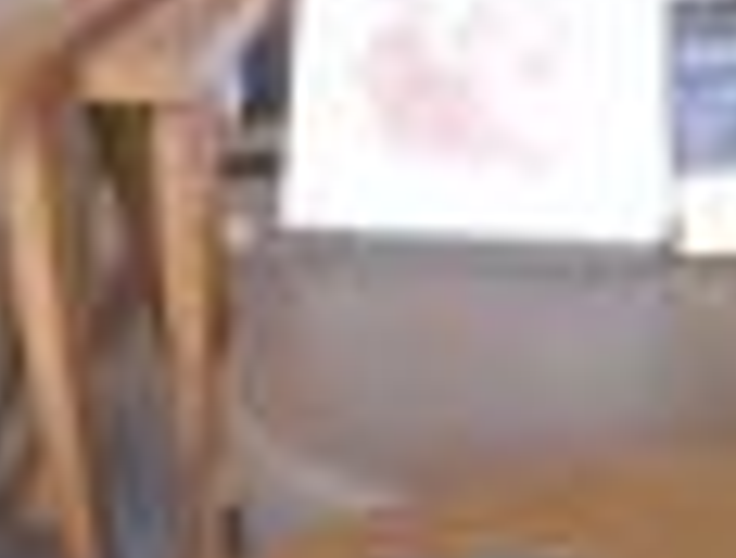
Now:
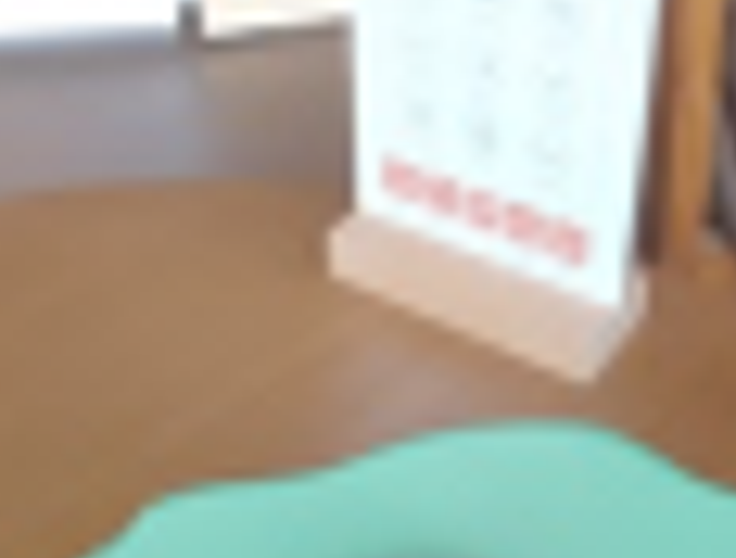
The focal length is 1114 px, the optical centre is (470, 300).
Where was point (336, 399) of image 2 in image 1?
out of view
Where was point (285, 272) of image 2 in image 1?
out of view
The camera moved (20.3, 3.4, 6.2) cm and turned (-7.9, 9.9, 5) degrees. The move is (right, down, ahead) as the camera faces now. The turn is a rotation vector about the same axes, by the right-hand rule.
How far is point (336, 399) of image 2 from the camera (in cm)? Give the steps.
Match in image 1: out of view, so can't triangulate
Depth by eye ~ 34.6 cm
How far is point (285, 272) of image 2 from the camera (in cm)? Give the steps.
Match in image 1: out of view, so can't triangulate
Depth by eye ~ 39.7 cm
